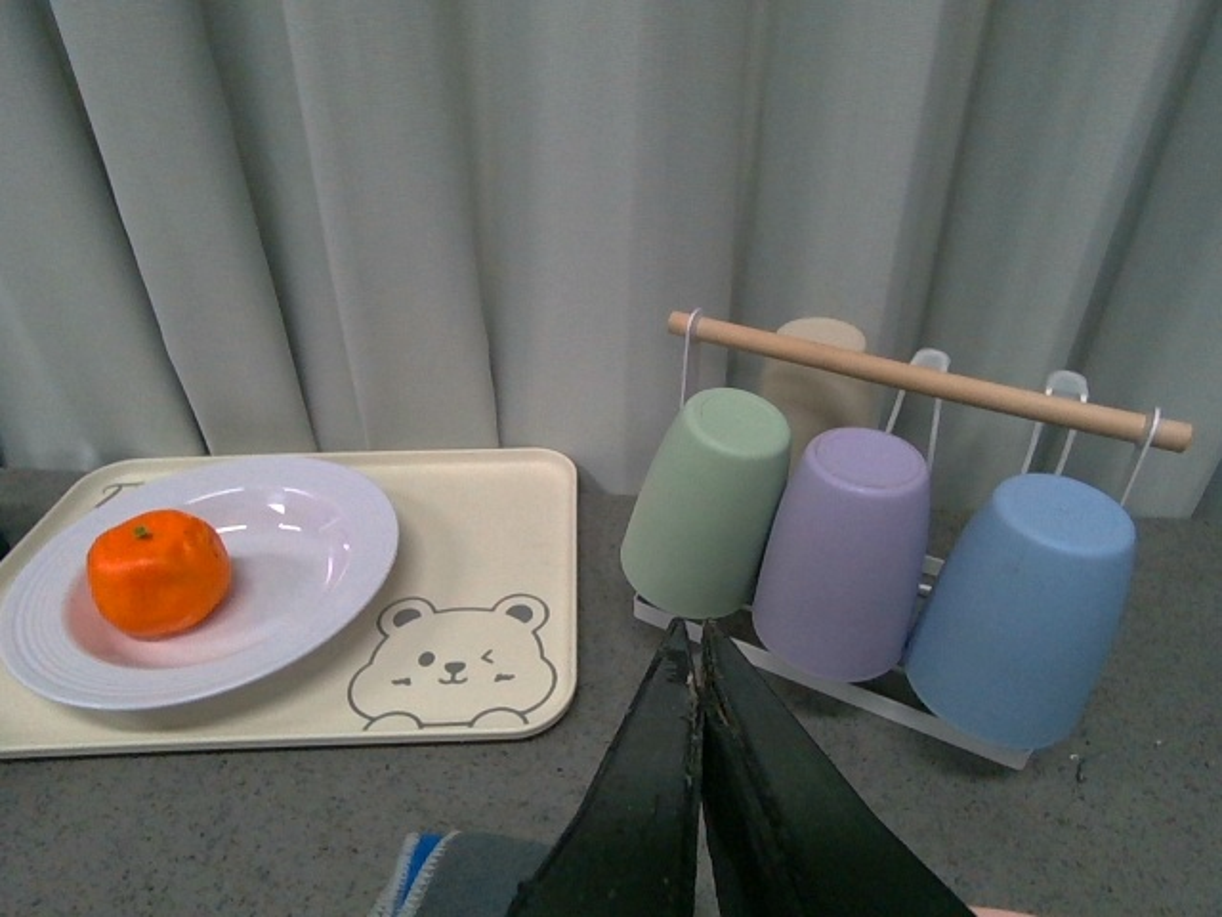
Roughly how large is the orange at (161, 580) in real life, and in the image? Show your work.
Physical size ≈ 7.4 cm
Edge pixels: (135, 518), (184, 632)
Size in the image = sqrt((184 - 135)^2 + (632 - 518)^2) = 124 px
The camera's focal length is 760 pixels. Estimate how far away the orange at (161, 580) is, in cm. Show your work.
Distance = focal length * physical size / size in the image = 760 * 7.4 / 124 = 45.4 cm
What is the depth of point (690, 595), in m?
0.396
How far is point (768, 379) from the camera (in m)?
0.455
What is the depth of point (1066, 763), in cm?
39.1
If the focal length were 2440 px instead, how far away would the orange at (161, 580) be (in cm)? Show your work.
Distance = focal length * physical size / size in the image = 2440 * 7.4 / 124 = 145.6 cm
